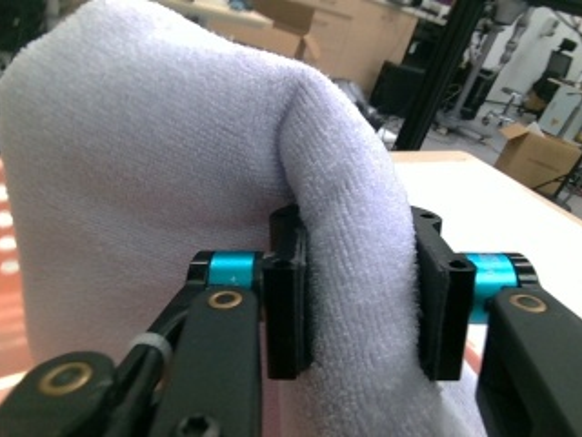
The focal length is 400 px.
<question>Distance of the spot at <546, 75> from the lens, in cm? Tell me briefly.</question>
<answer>In camera coordinates, the spot at <546, 75> has a depth of 407 cm.</answer>
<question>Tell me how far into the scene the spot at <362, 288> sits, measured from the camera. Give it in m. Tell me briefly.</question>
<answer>The spot at <362, 288> lies at roughly 0.08 m from the camera.</answer>
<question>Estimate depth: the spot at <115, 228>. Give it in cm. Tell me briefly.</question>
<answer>In camera coordinates, the spot at <115, 228> has a depth of 11 cm.</answer>
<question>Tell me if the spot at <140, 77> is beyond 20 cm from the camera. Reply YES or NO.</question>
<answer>NO</answer>
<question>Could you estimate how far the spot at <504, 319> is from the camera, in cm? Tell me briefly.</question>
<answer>The depth of the spot at <504, 319> is 6 cm.</answer>
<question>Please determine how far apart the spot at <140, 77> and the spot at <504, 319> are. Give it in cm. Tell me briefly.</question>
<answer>Going straight from the spot at <140, 77> to the spot at <504, 319> covers 9 cm.</answer>
